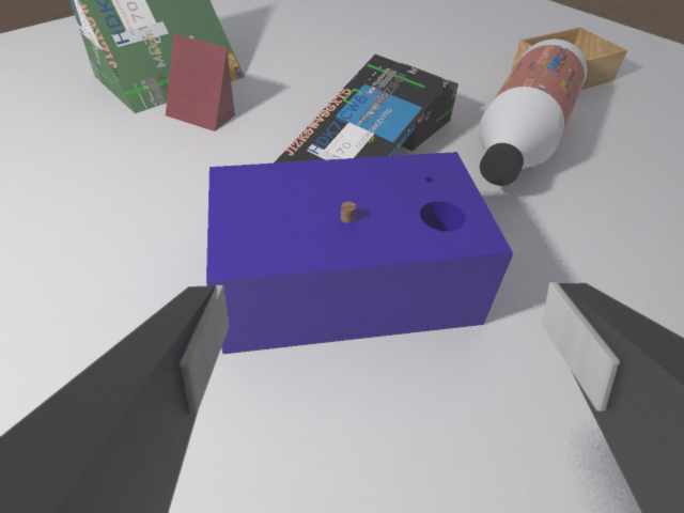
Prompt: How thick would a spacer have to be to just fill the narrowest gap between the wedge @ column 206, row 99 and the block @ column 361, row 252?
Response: 0.14m.

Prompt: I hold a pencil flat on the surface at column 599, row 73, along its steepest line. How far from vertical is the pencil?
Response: 0°.

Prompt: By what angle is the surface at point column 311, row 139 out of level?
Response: 19°.

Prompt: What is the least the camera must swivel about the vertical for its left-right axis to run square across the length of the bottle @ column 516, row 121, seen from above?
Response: 26°.

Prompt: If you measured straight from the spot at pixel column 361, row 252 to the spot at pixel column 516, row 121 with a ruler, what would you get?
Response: 0.20m.

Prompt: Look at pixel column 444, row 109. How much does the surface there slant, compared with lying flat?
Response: 90°.

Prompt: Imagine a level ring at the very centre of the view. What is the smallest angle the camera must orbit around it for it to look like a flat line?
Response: 46°.

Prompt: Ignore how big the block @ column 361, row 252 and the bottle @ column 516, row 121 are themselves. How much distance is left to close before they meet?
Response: 0.05m.

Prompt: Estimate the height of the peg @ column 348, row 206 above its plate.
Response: 0.01m.

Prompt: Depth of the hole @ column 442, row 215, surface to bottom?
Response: 0.02m.

